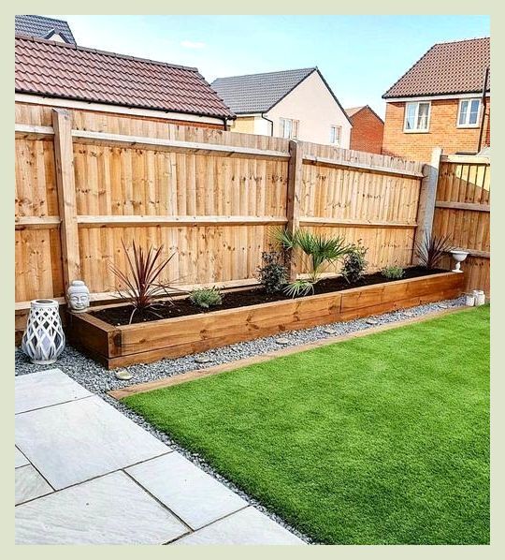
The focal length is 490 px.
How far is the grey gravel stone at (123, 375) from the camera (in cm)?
385.9
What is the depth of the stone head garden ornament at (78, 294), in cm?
439.5
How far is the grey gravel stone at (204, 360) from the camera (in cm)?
431.6
